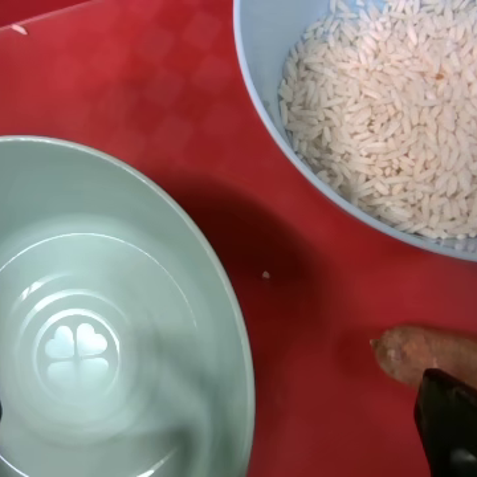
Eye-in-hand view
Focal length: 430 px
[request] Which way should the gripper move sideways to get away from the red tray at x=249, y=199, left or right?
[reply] left
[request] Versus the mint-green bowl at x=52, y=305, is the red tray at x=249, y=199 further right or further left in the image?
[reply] right
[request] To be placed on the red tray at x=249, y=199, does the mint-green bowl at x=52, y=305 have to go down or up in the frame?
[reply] up
